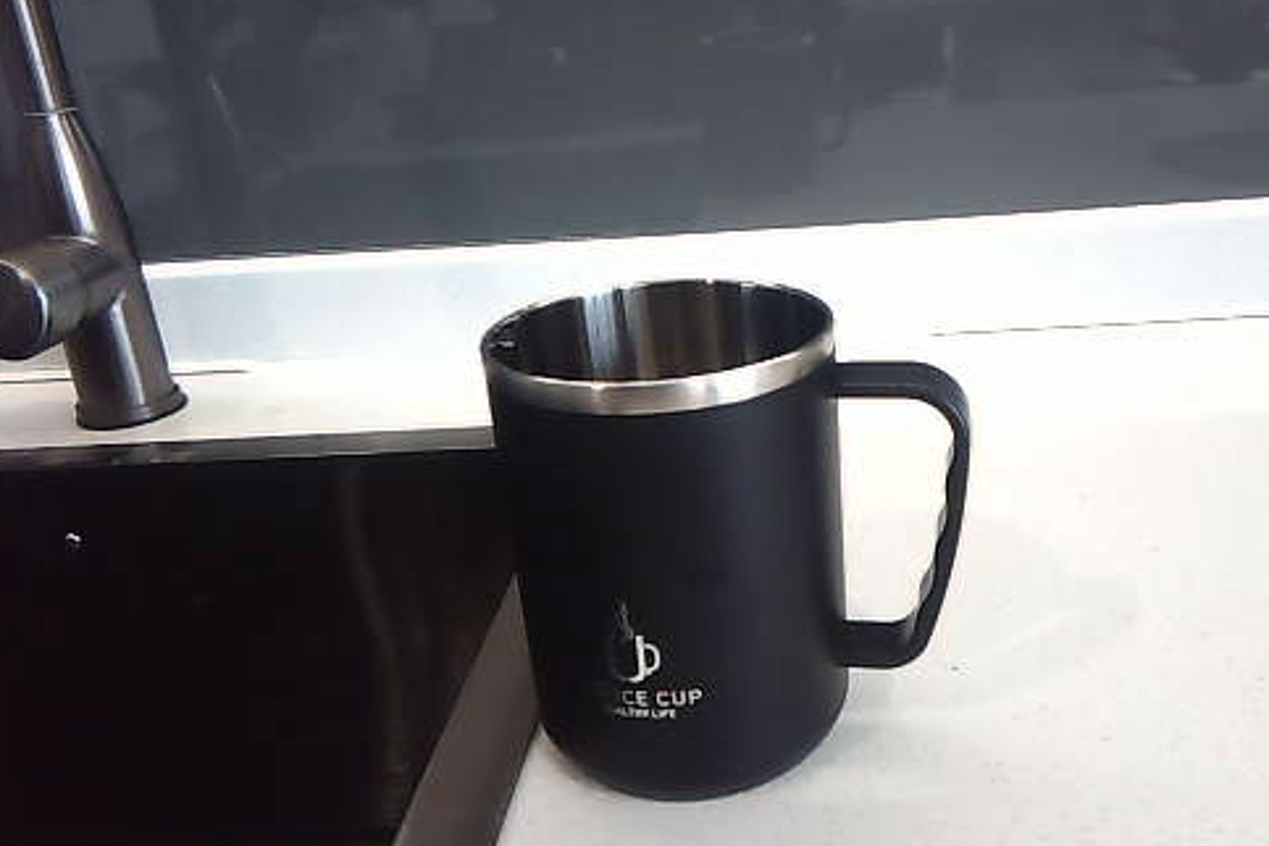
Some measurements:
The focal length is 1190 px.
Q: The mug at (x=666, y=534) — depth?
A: It's about 25.8 centimetres away.
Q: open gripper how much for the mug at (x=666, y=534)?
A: Roughly 10.7 centimetres.
